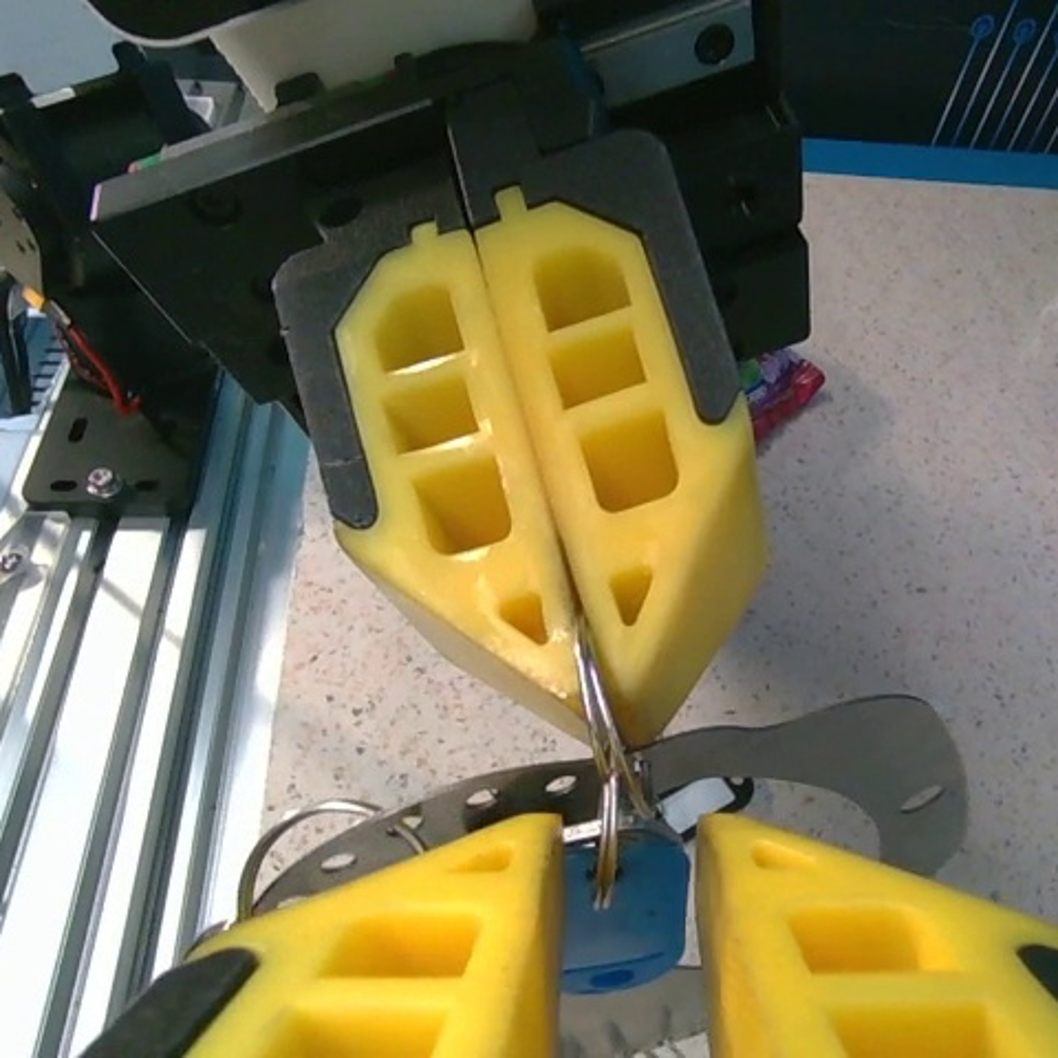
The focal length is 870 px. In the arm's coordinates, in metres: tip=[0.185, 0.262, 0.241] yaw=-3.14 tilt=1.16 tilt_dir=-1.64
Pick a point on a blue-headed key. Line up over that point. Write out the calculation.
Blue-headed key: pixel (627, 937)
Spot straight below the gripper: (621, 881)
Gap right in the picture ~ 0.002 m
Gap up in the picture ~ -0.003 m
Picture right, in the arm's axes = (cos(yaw), sin(yaw)) = (cos(-3.14), sin(-3.14)) = (-1.000, -0.002)
Picture up, in the arm's axes = (-sin(yaw), cos(yaw)) = (0.002, -1.000)
Move = gap right * picture right + gap up * picture up = 0.002 * (-1.000, -0.002) + (-0.003) * (0.002, -1.000) = (-0.002, 0.003) m
New position = tip + move = (0.185, 0.262) + (-0.002, 0.003) = (0.183, 0.265) m
Length of the move = sqrt((-0.002)**2 + 0.003**2) = 0.004 m
Lined up before the move (within 0.02 m)? 0.004 < 0.02, so yes
